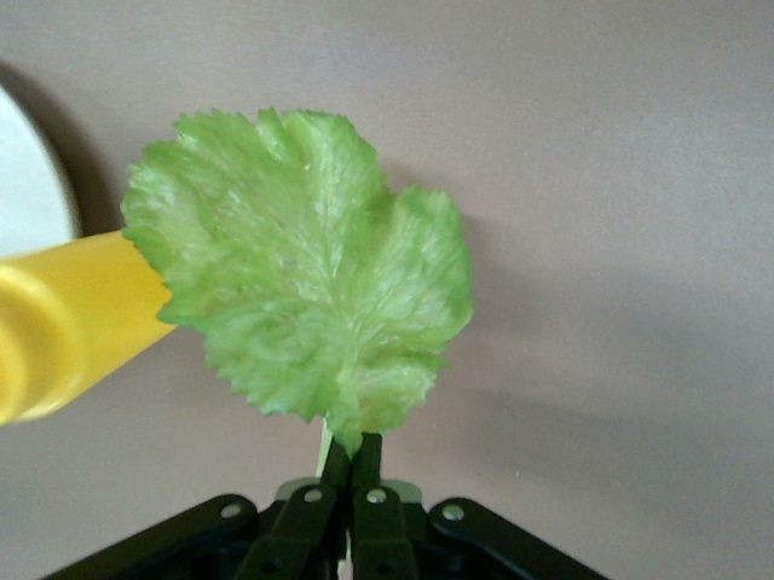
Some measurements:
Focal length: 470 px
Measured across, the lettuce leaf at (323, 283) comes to 10.2 cm.
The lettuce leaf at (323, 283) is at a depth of 13.2 cm.
